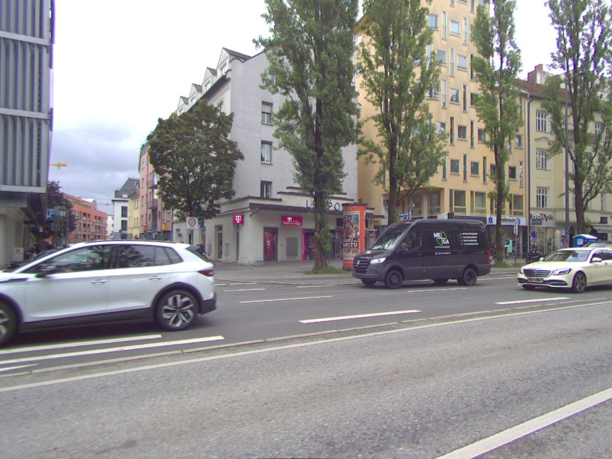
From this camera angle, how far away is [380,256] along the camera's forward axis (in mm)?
14178

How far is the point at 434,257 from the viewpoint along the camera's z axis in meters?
14.9

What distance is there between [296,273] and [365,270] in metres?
5.71

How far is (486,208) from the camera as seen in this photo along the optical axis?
35.8 meters

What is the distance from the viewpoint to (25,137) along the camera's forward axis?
20205 mm

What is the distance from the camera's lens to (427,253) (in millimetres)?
14849

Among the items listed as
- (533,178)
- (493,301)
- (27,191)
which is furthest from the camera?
(533,178)

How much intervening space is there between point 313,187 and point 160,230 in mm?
34836

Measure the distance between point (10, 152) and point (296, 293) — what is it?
1913cm

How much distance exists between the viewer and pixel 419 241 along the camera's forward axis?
49.0ft

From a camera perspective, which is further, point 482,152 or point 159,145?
point 482,152

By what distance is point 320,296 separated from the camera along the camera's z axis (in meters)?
11.0

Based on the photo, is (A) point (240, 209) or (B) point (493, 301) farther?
(A) point (240, 209)

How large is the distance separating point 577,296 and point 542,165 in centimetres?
3502

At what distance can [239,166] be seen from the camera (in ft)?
102

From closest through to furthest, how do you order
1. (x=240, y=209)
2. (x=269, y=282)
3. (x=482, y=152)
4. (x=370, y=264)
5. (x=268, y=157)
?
1. (x=370, y=264)
2. (x=269, y=282)
3. (x=240, y=209)
4. (x=268, y=157)
5. (x=482, y=152)

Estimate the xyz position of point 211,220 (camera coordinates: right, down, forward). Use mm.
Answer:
(-8516, -792, 33540)

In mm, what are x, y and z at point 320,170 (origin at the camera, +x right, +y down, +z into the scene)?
(792, -3118, 20757)

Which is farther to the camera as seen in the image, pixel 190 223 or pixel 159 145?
pixel 190 223

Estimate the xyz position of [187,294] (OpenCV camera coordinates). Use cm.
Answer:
(-218, 114, 685)

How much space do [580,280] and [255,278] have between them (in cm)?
1232

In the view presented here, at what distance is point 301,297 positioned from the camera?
429 inches

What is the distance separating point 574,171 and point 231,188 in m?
28.4
